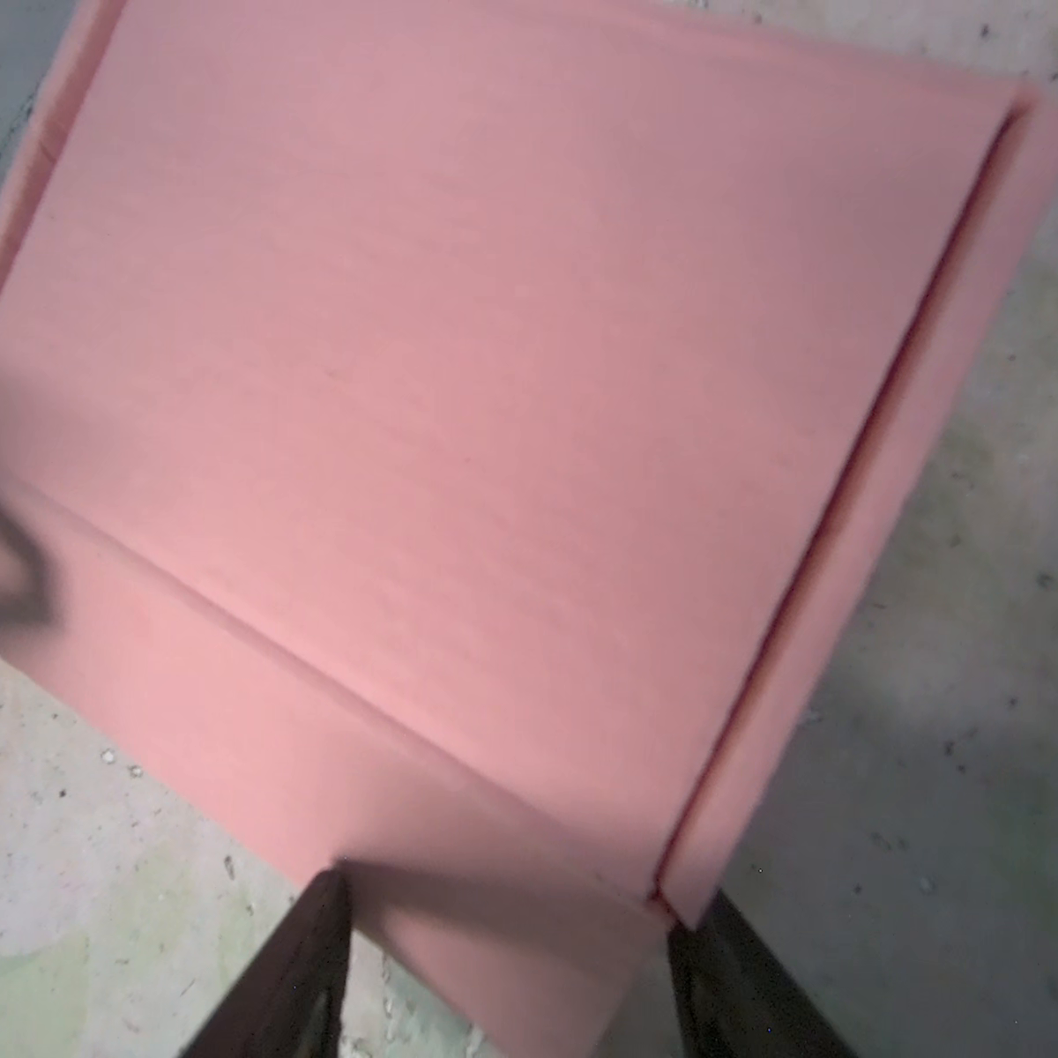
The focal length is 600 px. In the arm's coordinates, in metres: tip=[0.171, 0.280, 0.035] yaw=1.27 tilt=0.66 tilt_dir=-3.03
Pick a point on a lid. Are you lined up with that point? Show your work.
Lid: at (465, 413)
Where the gripper would land, going straight down: (495, 896)
Gap right in the image ≈ 0.002 m
Gap up in the image ≈ 0.067 m
Image right, in the arm's axes = (cos(yaw), sin(yaw)) = (cos(1.27), sin(1.27)) = (0.296, 0.955)
Image up, in the arm's axes = (-sin(yaw), cos(yaw)) = (-0.955, 0.296)
Move = gap right · image right + gap up · image up = 0.002 · (0.296, 0.955) + 0.067 · (-0.955, 0.296) = (-0.063, 0.022) m
Target = tip + move = (0.171, 0.280) + (-0.063, 0.022) = (0.108, 0.302) m
Distance to move = √((-0.063)² + 0.022²) = 0.067 m
Lined up (within 0.02 m)? 0.067 ≥ 0.02, so no
